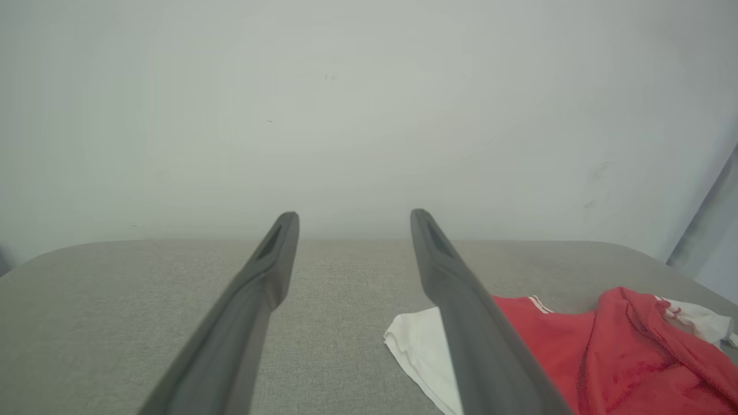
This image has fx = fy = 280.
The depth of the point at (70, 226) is 21 inches.
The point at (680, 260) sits 37 inches from the camera.
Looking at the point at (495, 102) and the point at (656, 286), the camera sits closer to the point at (656, 286).
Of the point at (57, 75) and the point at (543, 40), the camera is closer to the point at (57, 75).
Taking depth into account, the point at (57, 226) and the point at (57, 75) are 12 inches apart.
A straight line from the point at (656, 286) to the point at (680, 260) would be 32 inches long.
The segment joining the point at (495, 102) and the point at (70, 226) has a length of 36 inches.
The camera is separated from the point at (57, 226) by 21 inches.
